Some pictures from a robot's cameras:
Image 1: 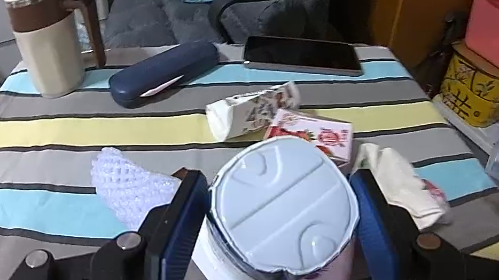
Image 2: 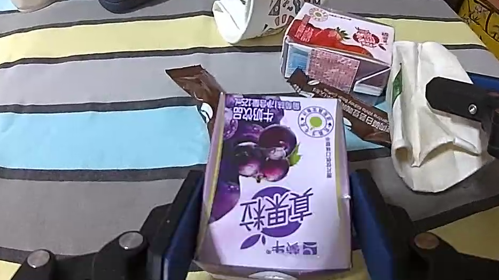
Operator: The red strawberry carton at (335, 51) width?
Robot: About 6.9 centimeters.
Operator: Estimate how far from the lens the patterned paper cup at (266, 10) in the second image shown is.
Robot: 21.9 centimeters or so.
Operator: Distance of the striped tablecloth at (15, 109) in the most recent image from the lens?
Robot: Approximately 17.5 centimeters.
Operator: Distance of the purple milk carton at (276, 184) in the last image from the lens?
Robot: It's about 10.9 centimeters away.
